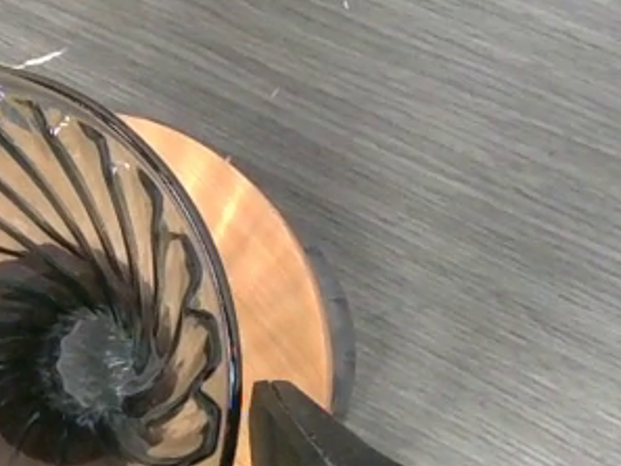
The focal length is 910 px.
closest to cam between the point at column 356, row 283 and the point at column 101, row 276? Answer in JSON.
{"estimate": "point at column 101, row 276"}

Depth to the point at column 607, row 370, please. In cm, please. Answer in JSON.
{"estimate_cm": 28.9}

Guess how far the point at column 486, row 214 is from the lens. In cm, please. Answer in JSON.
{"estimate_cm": 29.8}

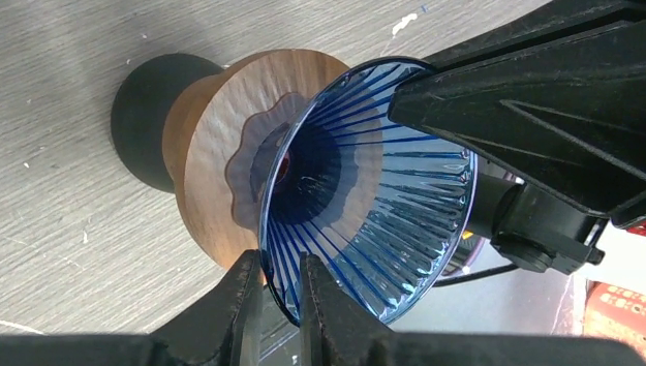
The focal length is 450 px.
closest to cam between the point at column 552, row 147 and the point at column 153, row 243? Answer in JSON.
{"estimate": "point at column 552, row 147"}

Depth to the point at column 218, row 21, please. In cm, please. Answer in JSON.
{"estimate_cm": 29.8}

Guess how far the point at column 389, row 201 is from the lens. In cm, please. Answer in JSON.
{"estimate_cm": 19.0}

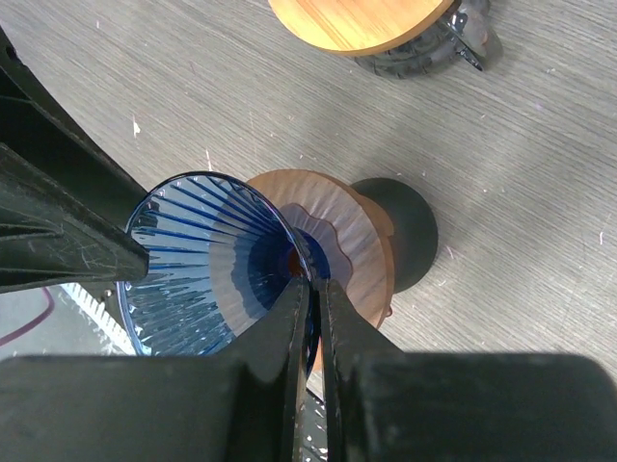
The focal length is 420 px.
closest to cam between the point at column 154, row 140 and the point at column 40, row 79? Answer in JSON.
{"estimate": "point at column 154, row 140"}

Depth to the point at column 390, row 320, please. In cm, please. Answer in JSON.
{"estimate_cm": 33.1}

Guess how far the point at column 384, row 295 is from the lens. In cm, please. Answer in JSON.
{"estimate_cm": 18.0}

